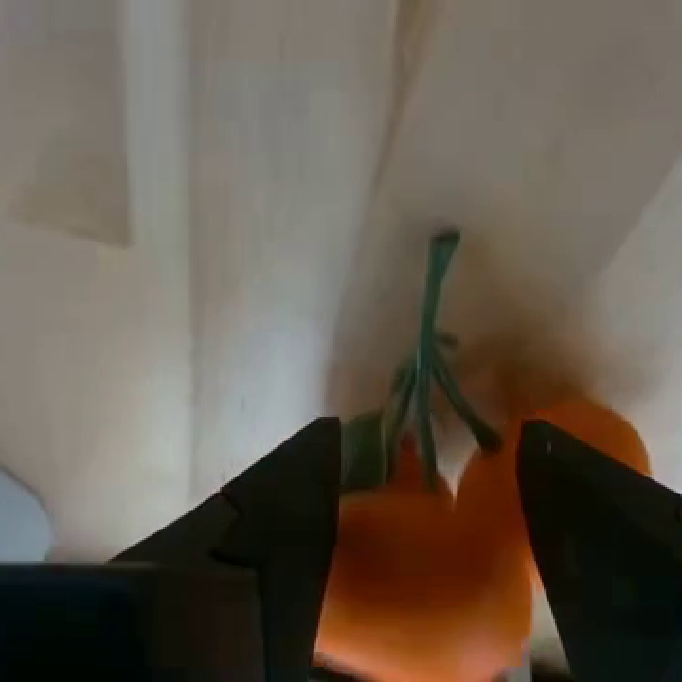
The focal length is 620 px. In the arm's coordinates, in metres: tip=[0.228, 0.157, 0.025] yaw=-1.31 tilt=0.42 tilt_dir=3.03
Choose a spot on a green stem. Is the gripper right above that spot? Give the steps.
Green stem: at (425, 351)
Going straight down, the gripper lands at: (447, 322)
Error right in the picture: about -0.005 m
Error up in the picture: about -0.007 m
Picture right, in the arm's axes = (cos(yaw), sin(yaw)) = (cos(-1.31), sin(-1.31)) = (0.258, -0.966)
Picture up, in the arm's axes = (-sin(yaw), cos(yaw)) = (0.966, 0.258)
Move = error right * picture right + error up * picture up = -0.005 * (0.258, -0.966) + (-0.007) * (0.966, 0.258) = (-0.008, 0.003) m
Target = tip + move = (0.228, 0.157) + (-0.008, 0.003) = (0.220, 0.160) m
Length of the move = sqrt((-0.008)^2 + 0.003^2) = 0.009 m
Lined up (within 0.02 m)? 0.009 < 0.02, so yes
